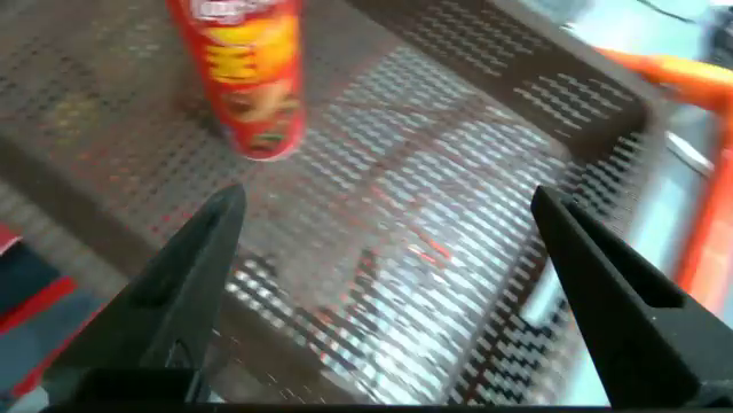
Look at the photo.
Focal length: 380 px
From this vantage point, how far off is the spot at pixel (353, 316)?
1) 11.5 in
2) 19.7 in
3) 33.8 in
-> 1
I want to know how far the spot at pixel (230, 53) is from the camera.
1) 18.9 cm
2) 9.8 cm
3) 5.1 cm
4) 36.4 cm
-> 1
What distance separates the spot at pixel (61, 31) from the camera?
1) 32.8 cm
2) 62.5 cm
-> 1
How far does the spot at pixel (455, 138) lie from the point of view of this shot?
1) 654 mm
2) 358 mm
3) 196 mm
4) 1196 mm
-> 2
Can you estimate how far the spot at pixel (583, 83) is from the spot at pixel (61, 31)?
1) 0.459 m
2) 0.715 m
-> 1
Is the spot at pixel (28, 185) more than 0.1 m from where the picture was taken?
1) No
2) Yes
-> 2
